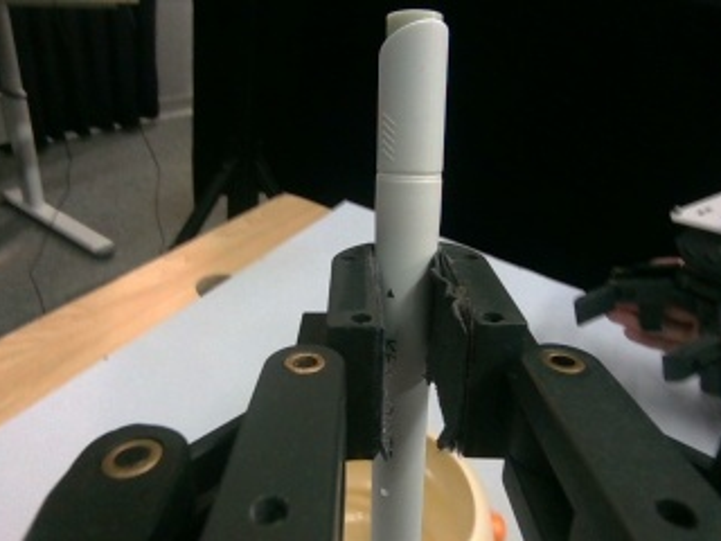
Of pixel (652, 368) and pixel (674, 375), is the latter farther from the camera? No
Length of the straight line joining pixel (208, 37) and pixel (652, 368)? Approx. 132.5 centimeters
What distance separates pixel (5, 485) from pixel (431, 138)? Approx. 33.5 centimeters
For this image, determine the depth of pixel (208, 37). Approx. 133.0 centimeters
